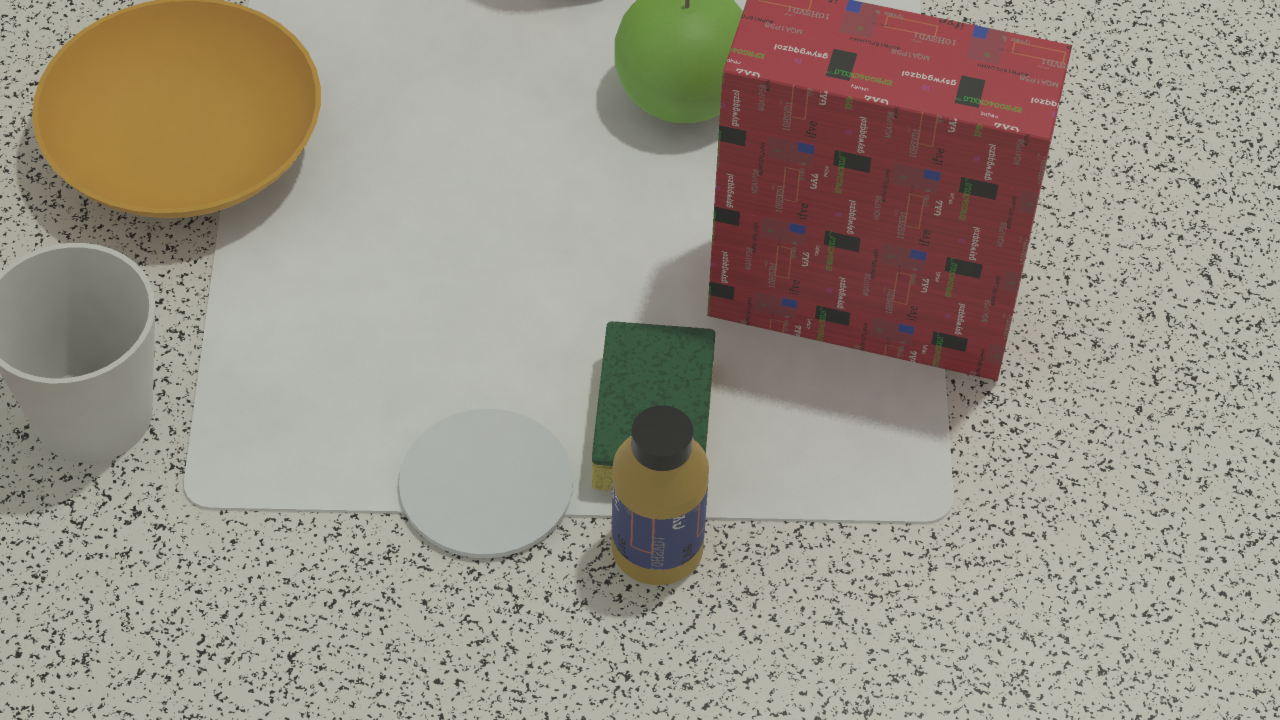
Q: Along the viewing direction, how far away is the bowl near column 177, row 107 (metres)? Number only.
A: 1.53
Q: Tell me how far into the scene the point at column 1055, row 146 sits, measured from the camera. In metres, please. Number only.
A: 1.53
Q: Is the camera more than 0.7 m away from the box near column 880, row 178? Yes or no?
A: Yes.
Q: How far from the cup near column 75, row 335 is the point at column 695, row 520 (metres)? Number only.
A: 0.35
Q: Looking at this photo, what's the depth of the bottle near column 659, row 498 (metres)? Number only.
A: 1.29
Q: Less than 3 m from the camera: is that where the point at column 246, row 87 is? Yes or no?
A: Yes.
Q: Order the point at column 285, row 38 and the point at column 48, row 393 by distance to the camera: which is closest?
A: point at column 48, row 393
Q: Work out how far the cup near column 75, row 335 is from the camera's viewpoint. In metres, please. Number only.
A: 1.41
